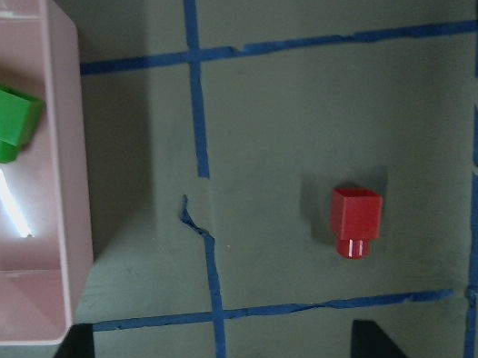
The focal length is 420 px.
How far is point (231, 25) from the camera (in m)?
0.333
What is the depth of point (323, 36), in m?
0.335
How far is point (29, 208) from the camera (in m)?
0.364
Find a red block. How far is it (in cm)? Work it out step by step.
Pixel: (355, 209)
Opposite edges: (352, 258), (358, 188)
Size in the image = sqrt((358 - 352)**2 + (258 - 188)**2) = 70 px
True size ~ 5.9 cm
Distance from the camera = focal length * true size / size in the image = 420 * 5.9 / 70 = 35.4 cm
